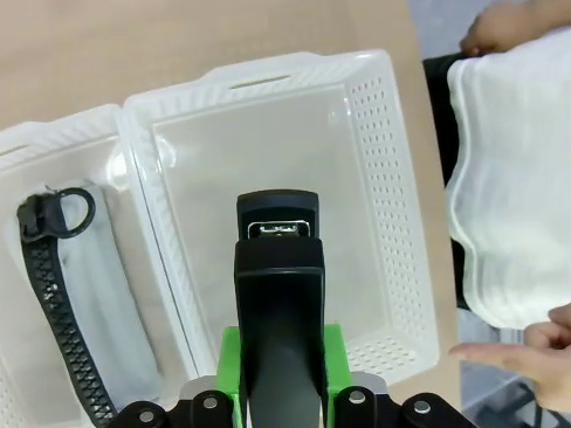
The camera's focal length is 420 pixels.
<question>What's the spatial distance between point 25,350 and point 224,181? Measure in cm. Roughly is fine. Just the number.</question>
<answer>25</answer>
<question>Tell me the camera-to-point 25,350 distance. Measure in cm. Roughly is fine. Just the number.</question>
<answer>34</answer>
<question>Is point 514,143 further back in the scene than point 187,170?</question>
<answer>yes</answer>
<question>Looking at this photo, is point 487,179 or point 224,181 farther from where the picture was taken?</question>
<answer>point 487,179</answer>
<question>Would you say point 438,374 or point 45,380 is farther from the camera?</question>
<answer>point 438,374</answer>
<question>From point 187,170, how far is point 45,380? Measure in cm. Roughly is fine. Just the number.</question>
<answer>25</answer>
